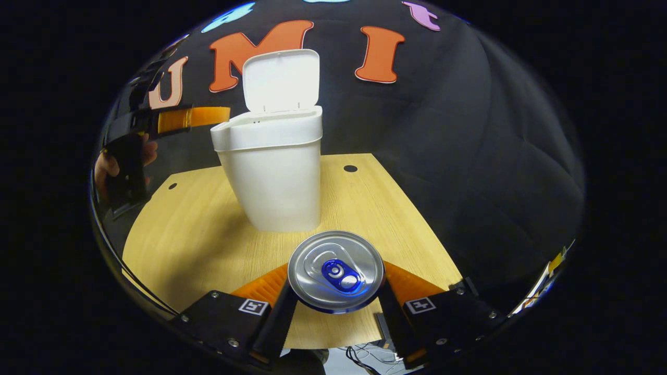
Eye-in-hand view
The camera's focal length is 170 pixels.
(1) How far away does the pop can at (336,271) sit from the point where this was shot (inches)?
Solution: 4.1 in
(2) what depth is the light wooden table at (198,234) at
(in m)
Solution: 0.331 m
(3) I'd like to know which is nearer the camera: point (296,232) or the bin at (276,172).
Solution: the bin at (276,172)
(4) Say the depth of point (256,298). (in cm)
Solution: 7.8 cm
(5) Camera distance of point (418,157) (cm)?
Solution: 67.0 cm
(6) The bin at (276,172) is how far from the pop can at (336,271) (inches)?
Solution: 8.7 in
